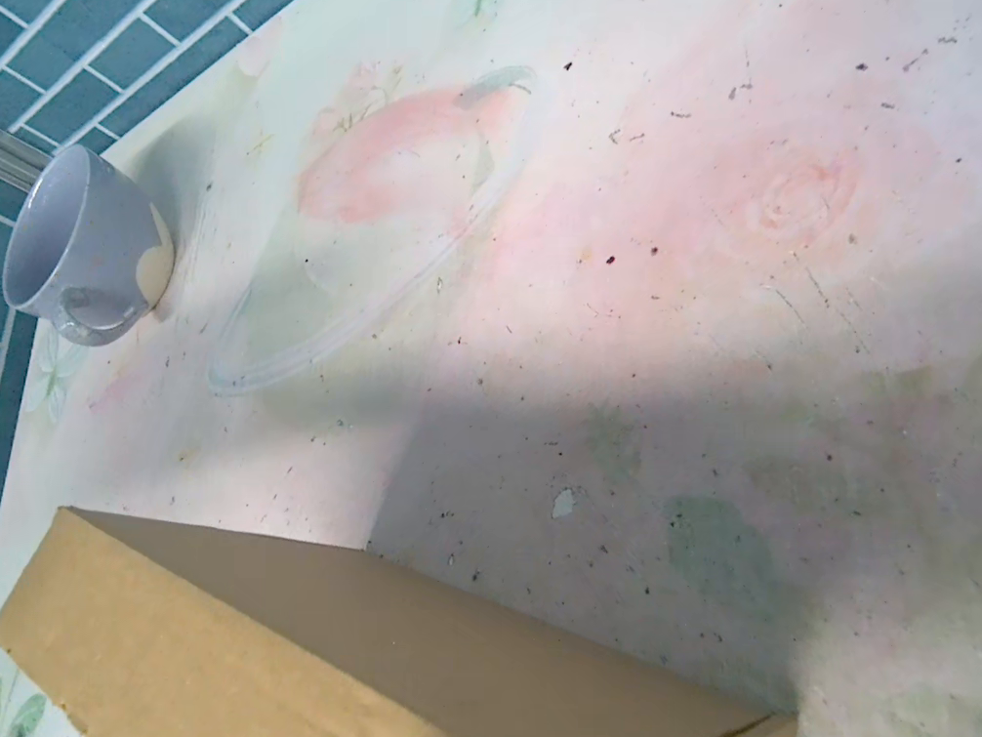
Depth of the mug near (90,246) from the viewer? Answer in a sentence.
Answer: Its depth is about 44.8 cm.
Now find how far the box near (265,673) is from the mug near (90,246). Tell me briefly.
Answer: About 42.1 cm, straight-line.
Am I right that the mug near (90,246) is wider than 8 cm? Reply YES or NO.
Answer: YES
